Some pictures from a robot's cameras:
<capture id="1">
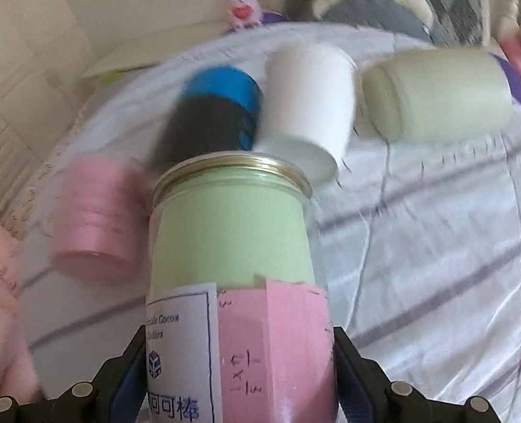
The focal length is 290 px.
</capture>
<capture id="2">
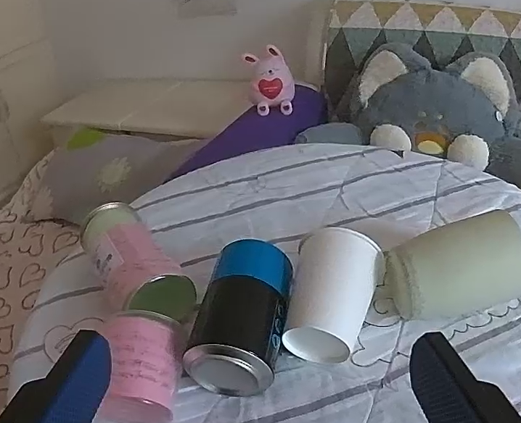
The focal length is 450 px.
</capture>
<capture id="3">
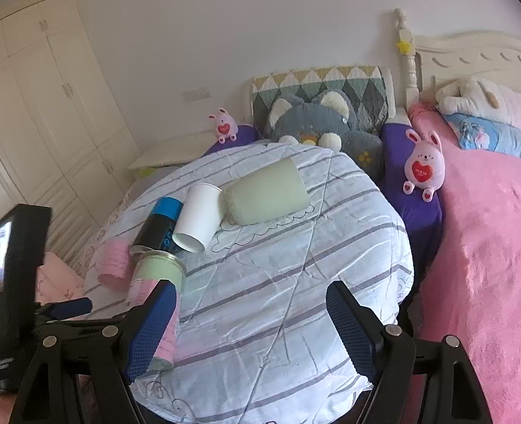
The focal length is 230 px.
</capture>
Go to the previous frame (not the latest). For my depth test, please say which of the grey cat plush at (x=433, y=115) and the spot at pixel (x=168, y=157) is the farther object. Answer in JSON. {"result": "spot at pixel (x=168, y=157)"}
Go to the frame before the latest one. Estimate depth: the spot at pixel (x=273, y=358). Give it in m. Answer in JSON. {"result_m": 0.292}
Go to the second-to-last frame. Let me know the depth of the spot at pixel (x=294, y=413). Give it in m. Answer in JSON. {"result_m": 0.291}
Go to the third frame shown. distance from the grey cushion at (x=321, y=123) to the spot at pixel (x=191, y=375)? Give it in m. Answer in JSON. {"result_m": 0.927}
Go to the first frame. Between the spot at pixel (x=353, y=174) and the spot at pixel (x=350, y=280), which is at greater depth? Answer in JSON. {"result": "spot at pixel (x=353, y=174)"}
